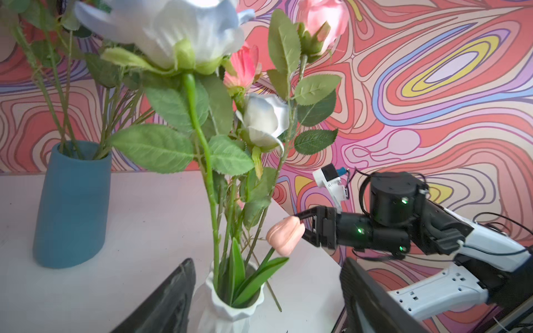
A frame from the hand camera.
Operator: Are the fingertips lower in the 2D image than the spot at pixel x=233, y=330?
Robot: No
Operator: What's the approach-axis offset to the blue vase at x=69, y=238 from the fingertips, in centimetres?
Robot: 17.2 centimetres
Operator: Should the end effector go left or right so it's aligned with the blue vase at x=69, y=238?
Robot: Left
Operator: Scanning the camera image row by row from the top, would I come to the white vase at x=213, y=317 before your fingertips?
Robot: No
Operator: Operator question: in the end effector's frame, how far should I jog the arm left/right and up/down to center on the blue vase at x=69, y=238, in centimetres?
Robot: Left 34.5 centimetres, down 16.8 centimetres
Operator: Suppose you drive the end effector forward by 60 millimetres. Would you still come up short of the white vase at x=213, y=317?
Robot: No
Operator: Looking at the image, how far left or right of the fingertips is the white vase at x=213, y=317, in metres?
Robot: Left 0.056 metres
